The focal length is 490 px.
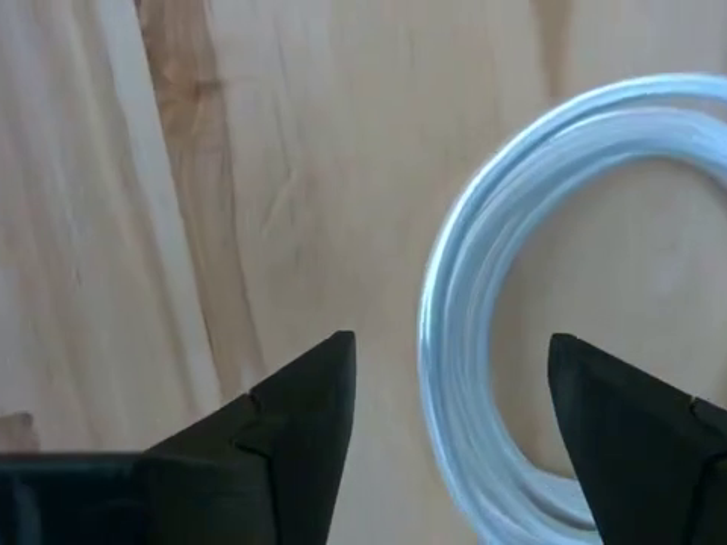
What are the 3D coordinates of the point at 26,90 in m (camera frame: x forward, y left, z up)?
(0.118, 0.076, 0.042)

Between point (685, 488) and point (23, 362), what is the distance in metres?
0.140

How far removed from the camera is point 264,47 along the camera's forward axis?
126 mm

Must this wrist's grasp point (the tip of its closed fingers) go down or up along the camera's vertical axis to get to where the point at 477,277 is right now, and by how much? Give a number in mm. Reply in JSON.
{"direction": "up", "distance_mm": 19}

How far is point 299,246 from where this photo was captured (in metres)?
0.134

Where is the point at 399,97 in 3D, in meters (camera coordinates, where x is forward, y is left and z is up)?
(0.132, -0.010, 0.047)

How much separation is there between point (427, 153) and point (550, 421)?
0.088 m

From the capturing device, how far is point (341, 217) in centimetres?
13.4

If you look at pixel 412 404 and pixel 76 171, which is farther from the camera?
pixel 412 404

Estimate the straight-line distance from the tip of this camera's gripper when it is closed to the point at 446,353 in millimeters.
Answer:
21

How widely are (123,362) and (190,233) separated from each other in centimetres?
3.7

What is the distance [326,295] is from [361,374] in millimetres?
25

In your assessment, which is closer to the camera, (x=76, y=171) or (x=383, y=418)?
(x=76, y=171)

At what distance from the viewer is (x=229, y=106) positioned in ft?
0.415

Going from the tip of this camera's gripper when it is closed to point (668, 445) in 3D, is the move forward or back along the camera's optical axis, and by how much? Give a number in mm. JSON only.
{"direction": "back", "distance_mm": 45}

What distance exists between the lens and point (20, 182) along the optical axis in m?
0.120

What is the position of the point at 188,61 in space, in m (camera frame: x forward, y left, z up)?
(0.123, 0.042, 0.051)

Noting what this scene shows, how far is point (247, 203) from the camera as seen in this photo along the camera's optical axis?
0.130 meters

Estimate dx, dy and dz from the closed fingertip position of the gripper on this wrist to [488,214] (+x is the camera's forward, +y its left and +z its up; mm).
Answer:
(18, -12, 35)

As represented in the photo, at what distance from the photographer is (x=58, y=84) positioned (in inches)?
4.70

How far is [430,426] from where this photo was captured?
0.422 ft

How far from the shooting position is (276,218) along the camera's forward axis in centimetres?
13.2

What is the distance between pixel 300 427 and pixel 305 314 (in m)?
0.065

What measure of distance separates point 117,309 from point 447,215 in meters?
0.087
